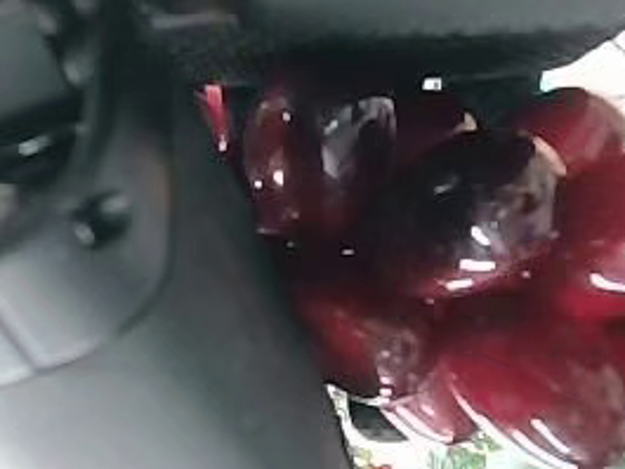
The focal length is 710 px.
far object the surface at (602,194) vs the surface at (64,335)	The surface at (602,194)
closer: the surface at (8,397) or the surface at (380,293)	The surface at (8,397)
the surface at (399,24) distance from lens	6.4 cm
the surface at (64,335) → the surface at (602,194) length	7.3 cm
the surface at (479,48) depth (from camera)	8.7 cm
